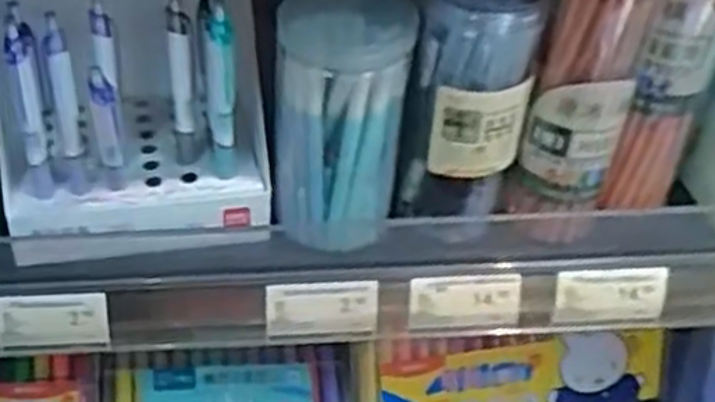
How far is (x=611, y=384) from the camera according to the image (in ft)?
2.622

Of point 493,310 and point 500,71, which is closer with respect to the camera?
point 500,71

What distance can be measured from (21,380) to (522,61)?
0.441 metres

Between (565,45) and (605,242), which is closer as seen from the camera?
(565,45)

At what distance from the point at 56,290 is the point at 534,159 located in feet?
0.928

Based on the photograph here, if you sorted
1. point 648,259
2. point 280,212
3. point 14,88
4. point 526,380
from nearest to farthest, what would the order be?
point 14,88 → point 280,212 → point 648,259 → point 526,380

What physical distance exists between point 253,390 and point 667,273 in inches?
12.56

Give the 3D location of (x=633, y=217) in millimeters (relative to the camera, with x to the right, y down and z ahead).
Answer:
(156, 10, 575)

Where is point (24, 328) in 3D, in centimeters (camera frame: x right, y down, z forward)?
(-19.4, 7.4, 52.7)

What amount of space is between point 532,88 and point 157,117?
0.749ft

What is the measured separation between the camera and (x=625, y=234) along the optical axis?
58.0cm

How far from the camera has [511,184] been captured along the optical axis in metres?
0.562

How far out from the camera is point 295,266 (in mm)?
552

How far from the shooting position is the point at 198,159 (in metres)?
0.561

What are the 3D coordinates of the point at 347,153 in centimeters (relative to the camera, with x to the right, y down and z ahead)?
(-0.7, -2.6, 52.8)

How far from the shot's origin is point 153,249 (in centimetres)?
53.3

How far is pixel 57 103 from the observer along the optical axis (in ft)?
1.616

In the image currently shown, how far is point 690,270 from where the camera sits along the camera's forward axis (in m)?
0.600

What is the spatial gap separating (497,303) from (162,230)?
0.205 metres

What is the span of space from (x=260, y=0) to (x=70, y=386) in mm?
330

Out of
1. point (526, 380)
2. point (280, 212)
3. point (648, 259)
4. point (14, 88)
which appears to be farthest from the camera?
point (526, 380)

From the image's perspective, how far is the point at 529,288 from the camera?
58.4 centimetres

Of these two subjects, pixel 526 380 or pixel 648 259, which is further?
pixel 526 380
